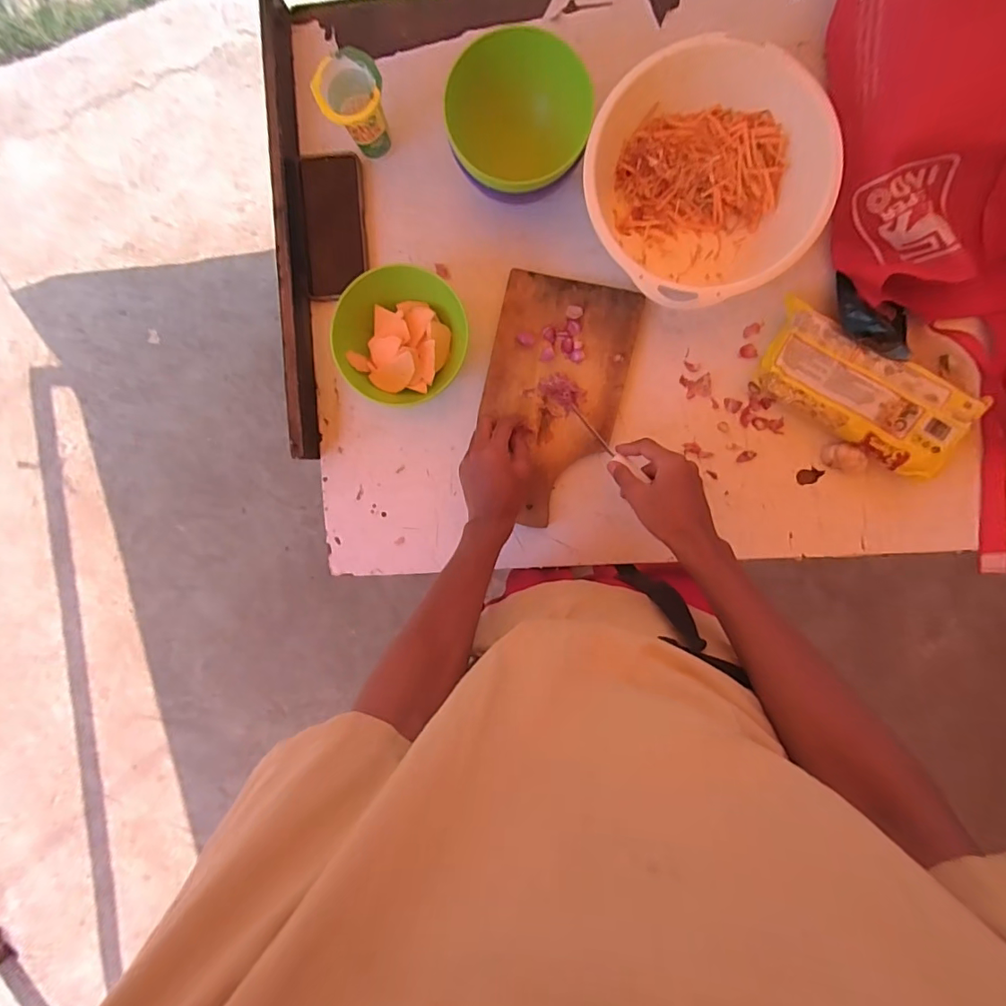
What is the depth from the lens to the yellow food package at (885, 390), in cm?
56.7
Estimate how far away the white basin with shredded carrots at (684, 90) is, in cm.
54.5
